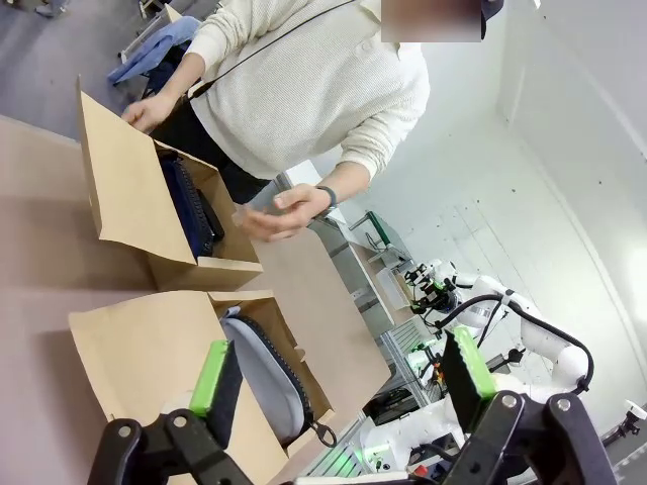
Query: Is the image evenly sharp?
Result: No, most of the scene is fairly clear, but one of the person's hands is blurred by motion.
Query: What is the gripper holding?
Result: The gripper appears to be open and holding nothing.
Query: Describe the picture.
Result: In a tilted view, a person in a cream sweater stands at a table with two open cardboard boxes containing zippered cases, with white robotic arms in the background.
Query: Depth reading at pixel (x=111, y=76), in feet? Leave out the unit.
Result: 6.5
